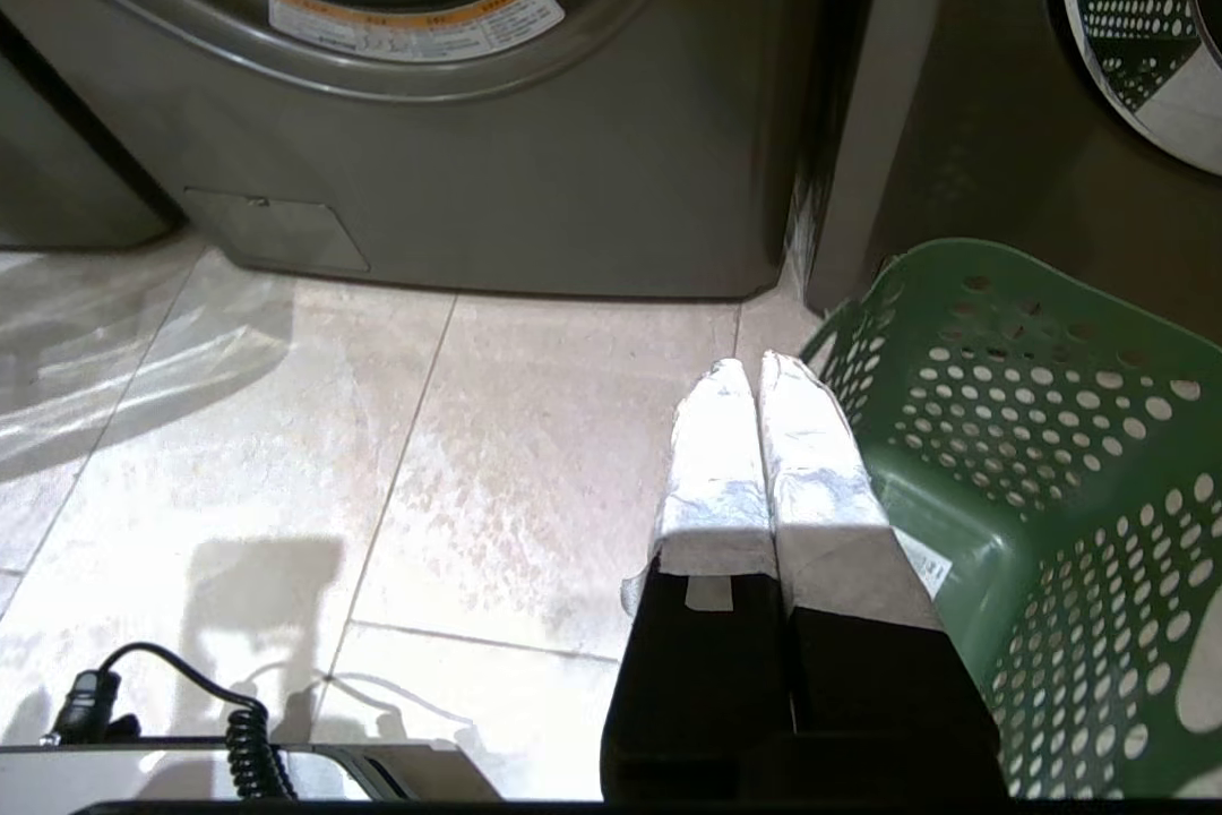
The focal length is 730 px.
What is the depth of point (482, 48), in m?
0.579
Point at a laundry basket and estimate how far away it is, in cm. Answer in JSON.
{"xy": [1069, 434], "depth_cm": 60.4}
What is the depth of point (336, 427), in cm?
80.0
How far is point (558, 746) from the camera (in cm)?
65.3
